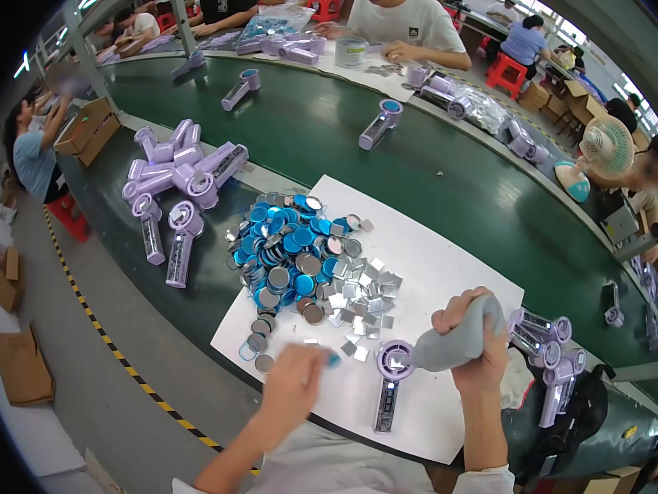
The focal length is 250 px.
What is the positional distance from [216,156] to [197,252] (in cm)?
20.0

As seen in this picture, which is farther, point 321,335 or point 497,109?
point 497,109

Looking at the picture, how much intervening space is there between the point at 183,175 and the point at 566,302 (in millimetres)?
984

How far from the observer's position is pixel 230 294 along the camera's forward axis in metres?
0.401

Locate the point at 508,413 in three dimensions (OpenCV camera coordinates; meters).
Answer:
(0.342, 0.325, 0.313)

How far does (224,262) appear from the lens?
0.424m

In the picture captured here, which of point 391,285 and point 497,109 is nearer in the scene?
point 391,285

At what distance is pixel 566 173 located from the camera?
51.6cm

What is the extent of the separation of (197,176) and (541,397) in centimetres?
82.8

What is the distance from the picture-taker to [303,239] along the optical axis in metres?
0.400

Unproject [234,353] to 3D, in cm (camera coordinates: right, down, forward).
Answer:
(-15.6, 16.8, 35.9)

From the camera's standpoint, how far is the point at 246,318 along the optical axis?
0.380 metres

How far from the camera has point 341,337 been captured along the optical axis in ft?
1.242

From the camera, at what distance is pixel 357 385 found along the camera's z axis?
350 mm

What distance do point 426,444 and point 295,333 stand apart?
0.982ft

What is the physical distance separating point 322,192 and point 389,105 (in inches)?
10.96

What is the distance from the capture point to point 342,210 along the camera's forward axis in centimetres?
44.8

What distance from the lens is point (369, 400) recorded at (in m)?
0.341

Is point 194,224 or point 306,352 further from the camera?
point 194,224

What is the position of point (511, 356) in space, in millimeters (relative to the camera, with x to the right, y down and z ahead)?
(336, 204, 346)

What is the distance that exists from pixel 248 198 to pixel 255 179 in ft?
0.147
